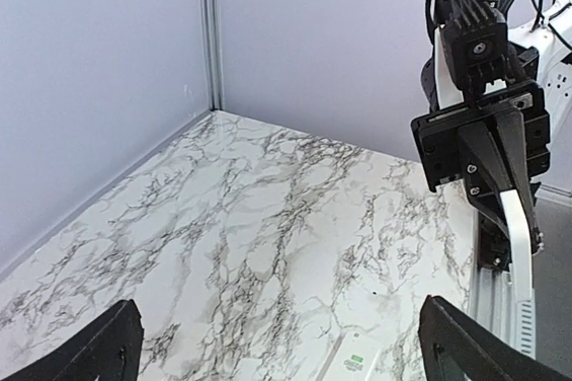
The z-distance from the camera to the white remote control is 36.3 centimeters.
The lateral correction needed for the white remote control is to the right.
